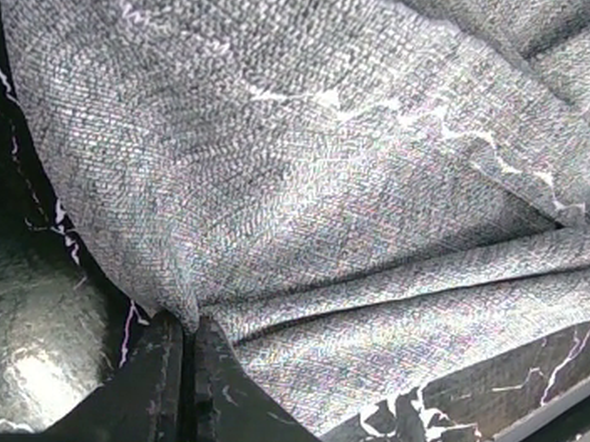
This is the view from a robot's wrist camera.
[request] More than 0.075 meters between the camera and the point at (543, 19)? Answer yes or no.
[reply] Yes
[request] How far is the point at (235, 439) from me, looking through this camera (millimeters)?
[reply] Close to 77 millimeters.
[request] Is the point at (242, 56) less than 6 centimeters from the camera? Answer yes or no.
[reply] No
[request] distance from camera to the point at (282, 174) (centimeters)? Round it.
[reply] The camera is 14 centimeters from the point at (282, 174).
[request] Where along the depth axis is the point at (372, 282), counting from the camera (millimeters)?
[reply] About 169 millimeters.
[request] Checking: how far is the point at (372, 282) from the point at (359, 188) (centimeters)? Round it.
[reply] Best guess: 3 centimeters.
